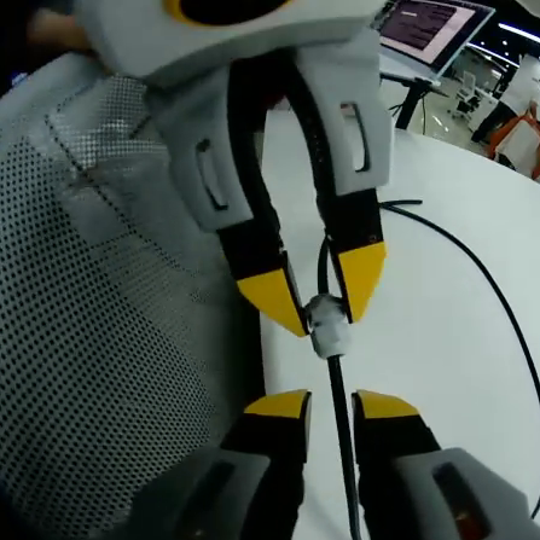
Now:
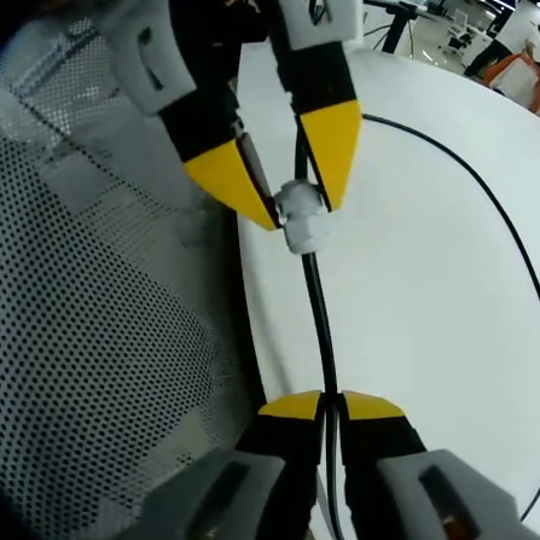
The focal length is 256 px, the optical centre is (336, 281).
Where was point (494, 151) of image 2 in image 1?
[495, 231]
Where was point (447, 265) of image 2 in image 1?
[444, 346]
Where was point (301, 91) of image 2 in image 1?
[339, 233]
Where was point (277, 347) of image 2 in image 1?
hidden
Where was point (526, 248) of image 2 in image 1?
[519, 324]
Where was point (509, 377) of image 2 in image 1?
[497, 443]
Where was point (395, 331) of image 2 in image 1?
hidden
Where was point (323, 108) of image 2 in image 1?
[356, 248]
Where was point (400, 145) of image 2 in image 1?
[409, 233]
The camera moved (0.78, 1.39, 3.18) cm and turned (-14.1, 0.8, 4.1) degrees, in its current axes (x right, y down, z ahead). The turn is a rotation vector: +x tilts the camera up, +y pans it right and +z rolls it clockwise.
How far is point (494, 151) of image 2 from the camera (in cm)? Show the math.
In image 1: (495, 231)
Lens distortion: too large to triangulate
Depth by eye ≈ 32.7 cm
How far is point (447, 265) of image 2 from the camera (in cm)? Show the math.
In image 1: (444, 346)
Lens distortion: too large to triangulate
Depth by eye ≈ 22.3 cm
